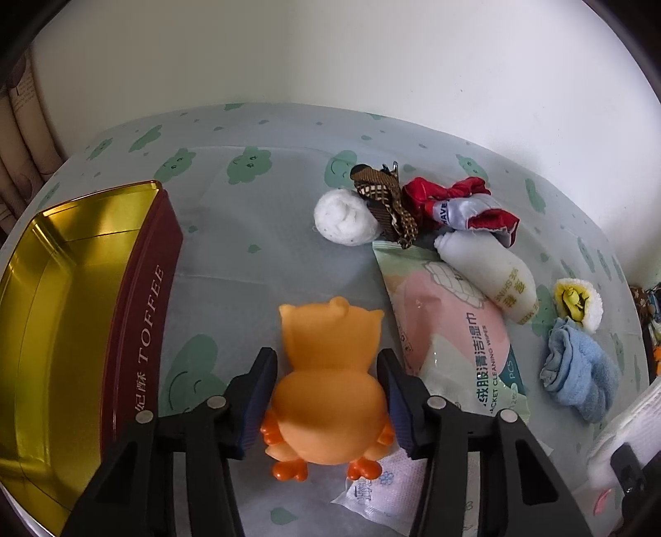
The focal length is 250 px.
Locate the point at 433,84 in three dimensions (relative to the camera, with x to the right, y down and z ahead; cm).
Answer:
(14.7, -27.2, 24.0)

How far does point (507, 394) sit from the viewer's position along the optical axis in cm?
10.1

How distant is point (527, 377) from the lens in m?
0.137

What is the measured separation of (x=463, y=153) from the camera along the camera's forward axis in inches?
11.23

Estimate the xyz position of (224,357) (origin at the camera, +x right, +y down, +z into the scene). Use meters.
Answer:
(-0.057, 0.041, 0.131)

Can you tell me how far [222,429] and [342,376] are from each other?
5.1cm

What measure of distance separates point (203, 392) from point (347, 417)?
0.083 metres

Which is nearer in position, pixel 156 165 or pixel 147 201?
pixel 147 201

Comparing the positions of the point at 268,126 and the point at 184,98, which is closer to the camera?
the point at 268,126

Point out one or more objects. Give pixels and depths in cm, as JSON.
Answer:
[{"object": "small tissue pack", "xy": [384, 492], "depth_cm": 8.9}, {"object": "white roll", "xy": [492, 273], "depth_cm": 13.1}, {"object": "orange rubber owl toy", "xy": [331, 388], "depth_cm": 9.2}, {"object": "brown ribbon", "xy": [388, 198], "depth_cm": 14.2}, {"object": "open gold tin", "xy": [141, 331], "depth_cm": 10.6}, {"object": "white ball", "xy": [343, 219], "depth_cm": 15.7}]

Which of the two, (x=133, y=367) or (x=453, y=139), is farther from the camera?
(x=453, y=139)

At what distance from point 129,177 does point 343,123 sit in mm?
274

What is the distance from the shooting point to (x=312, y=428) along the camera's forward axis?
0.278 feet

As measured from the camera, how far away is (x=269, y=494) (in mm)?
95

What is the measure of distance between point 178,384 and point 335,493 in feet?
0.343

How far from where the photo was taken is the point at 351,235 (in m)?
0.161

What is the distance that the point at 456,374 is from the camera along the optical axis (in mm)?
105

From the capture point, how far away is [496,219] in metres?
0.150
